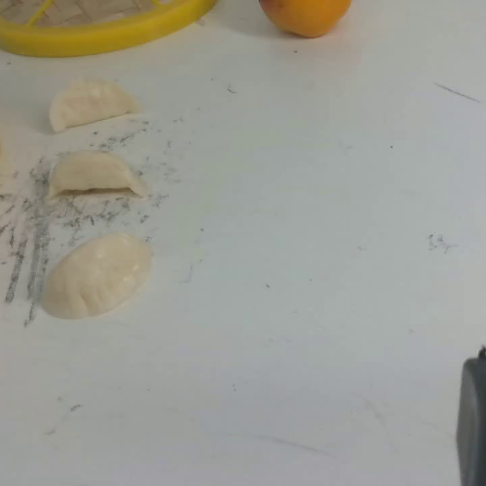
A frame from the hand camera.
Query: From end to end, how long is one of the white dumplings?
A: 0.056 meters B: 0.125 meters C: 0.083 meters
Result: A
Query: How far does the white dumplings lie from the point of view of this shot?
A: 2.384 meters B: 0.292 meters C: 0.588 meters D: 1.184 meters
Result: B
